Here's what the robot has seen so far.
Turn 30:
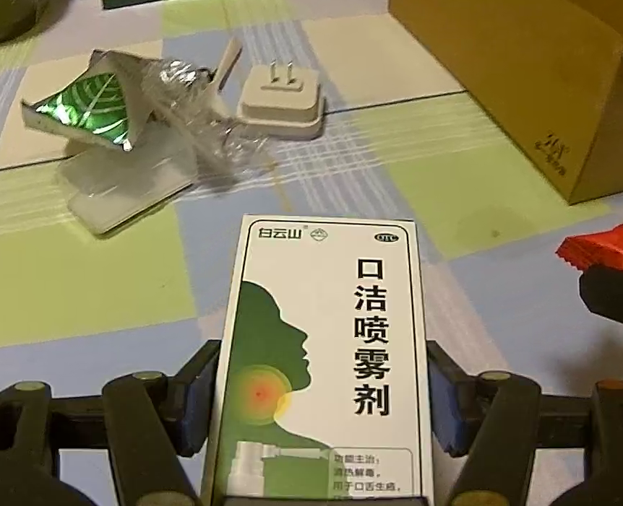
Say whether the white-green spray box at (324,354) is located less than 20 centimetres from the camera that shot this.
Yes.
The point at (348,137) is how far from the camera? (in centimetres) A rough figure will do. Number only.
39
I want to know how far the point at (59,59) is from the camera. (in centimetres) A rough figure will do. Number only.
48
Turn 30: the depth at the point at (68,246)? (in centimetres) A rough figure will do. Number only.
31
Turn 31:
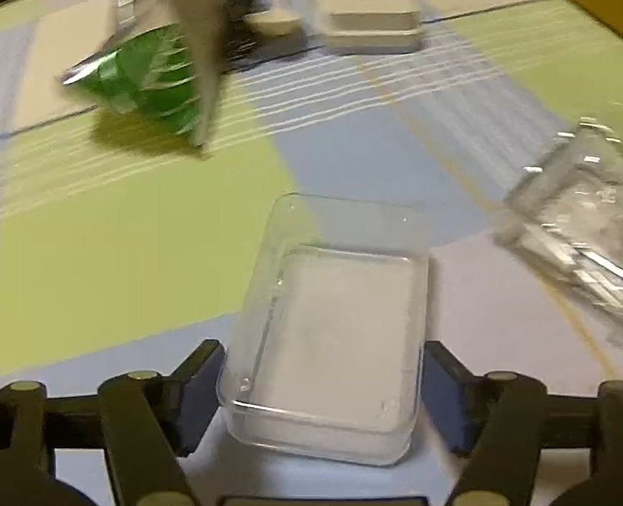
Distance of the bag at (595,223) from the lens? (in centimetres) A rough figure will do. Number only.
18
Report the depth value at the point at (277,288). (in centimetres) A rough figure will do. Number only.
19
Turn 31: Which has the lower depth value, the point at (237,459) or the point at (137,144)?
point at (237,459)
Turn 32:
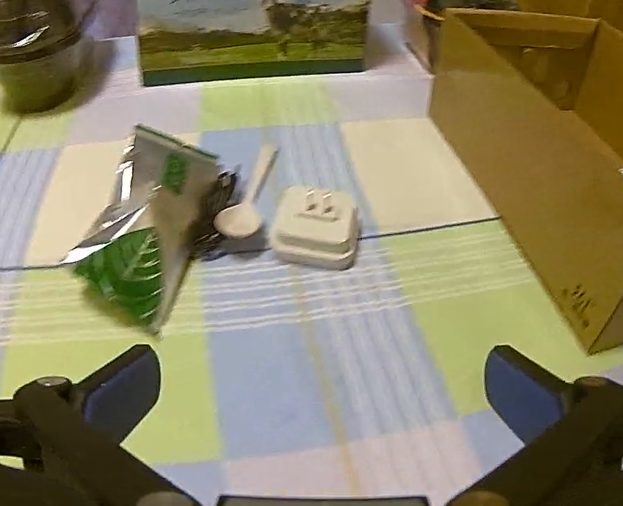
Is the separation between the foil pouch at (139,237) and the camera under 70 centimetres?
Yes.
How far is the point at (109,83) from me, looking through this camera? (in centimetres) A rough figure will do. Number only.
60
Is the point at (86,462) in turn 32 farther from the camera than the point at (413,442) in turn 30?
No.
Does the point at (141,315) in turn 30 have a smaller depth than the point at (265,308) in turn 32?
Yes.
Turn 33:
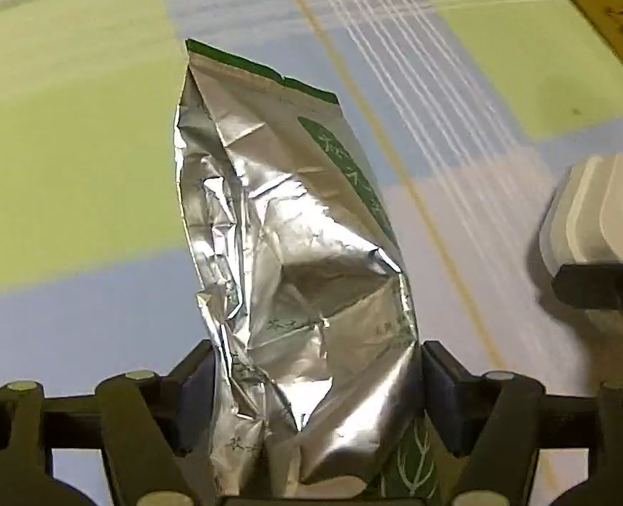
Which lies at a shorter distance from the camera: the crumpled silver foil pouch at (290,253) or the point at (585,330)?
crumpled silver foil pouch at (290,253)
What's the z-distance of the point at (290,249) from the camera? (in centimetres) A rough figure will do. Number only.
12
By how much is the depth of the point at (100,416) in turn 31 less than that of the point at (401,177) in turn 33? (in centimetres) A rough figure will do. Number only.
14
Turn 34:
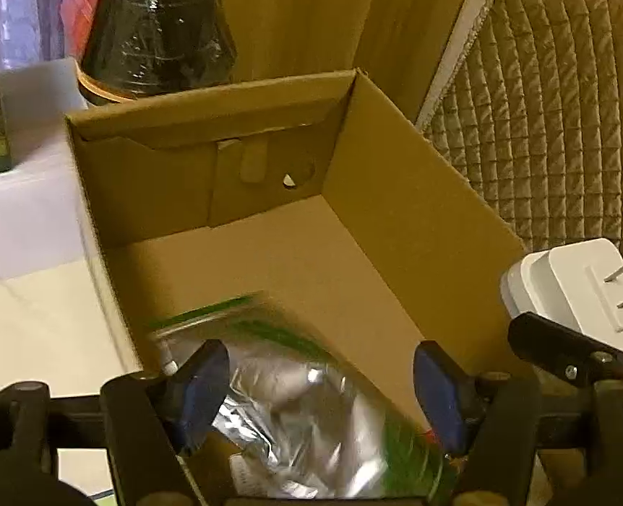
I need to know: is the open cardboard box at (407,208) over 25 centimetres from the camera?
Yes.
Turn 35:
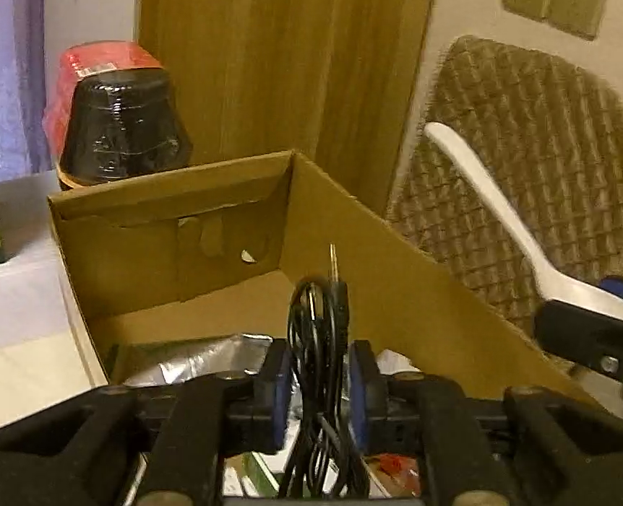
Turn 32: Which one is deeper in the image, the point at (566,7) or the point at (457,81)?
point at (566,7)
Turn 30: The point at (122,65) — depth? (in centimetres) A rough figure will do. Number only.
35
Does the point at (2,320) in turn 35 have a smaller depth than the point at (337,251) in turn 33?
No.
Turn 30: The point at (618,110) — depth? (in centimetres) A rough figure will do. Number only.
29
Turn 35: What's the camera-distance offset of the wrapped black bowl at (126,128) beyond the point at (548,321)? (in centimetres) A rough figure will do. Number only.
25
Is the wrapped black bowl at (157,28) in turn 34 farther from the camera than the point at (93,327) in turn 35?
No.
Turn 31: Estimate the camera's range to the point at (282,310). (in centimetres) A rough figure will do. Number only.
18
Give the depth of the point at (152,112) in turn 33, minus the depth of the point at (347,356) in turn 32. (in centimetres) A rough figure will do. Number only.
-13
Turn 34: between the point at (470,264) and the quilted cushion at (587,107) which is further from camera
quilted cushion at (587,107)
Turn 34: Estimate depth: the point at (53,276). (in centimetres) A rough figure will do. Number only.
36
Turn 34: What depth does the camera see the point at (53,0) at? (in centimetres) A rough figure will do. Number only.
113
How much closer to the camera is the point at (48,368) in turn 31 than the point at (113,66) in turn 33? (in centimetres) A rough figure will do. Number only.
4
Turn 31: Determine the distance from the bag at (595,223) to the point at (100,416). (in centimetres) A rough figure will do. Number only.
17
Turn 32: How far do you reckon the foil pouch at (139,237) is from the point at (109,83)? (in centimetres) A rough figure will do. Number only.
33
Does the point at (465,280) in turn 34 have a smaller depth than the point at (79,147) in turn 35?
Yes.
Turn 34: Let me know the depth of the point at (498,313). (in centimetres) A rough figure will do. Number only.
32
